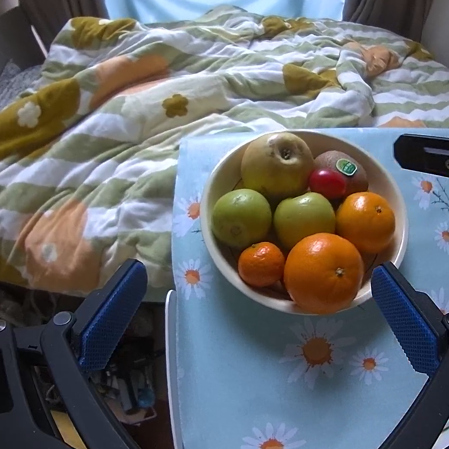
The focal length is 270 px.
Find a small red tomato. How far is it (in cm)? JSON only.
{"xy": [327, 183], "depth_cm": 23.9}
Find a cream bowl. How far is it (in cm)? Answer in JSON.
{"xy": [399, 198], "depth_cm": 24.5}
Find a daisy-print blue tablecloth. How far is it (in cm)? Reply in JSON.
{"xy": [306, 398], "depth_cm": 16.8}
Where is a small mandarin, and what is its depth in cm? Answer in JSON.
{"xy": [261, 263], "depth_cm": 19.3}
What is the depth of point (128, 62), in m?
0.637
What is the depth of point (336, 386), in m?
0.173
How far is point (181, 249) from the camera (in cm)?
24.7
